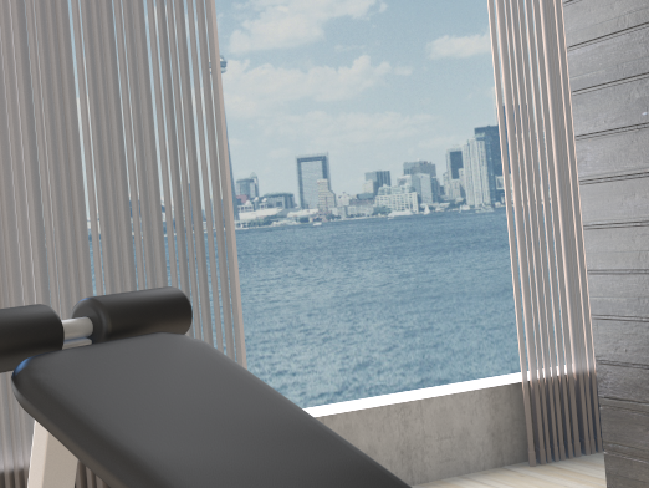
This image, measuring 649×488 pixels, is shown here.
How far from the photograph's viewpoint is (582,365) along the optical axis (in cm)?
364

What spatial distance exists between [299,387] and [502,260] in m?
7.07

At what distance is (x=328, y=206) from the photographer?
1280 inches

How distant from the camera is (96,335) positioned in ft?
5.17

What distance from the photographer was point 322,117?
32.5 metres

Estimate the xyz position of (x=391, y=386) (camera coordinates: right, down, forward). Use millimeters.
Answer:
(1961, 4174, 32424)

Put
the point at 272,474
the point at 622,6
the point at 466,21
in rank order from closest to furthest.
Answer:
the point at 272,474
the point at 622,6
the point at 466,21

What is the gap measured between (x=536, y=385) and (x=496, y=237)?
94.4 ft

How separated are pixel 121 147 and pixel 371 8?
3003 centimetres

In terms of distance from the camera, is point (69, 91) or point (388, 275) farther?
point (388, 275)

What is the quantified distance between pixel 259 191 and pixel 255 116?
7.26ft

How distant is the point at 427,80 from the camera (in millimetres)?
32099

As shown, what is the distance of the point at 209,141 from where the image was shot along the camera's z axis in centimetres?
313

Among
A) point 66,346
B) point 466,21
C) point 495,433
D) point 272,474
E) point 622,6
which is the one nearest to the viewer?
point 272,474

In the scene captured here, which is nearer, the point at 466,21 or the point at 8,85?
the point at 8,85

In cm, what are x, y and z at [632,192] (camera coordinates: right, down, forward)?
(81, -14, 287)

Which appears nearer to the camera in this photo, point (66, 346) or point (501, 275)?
point (66, 346)

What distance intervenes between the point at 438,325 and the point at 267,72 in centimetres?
898

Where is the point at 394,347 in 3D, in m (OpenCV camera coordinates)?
(2.07, 3.04, 32.39)

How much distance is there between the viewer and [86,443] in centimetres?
129

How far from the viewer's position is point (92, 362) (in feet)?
4.75

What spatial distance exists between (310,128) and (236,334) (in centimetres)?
2962

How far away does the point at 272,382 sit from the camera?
32837 millimetres
